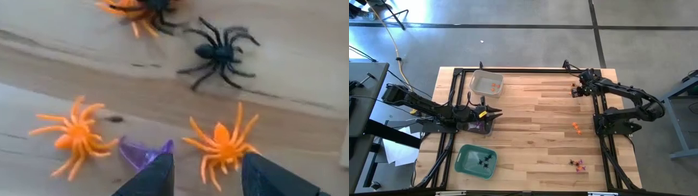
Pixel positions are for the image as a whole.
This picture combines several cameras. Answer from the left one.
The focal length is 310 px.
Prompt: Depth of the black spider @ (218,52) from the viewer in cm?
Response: 13 centimeters

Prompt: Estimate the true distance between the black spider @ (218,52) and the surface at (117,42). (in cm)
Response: 4 centimeters

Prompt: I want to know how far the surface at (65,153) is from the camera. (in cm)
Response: 13 centimeters

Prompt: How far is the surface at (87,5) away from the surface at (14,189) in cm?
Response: 8 centimeters

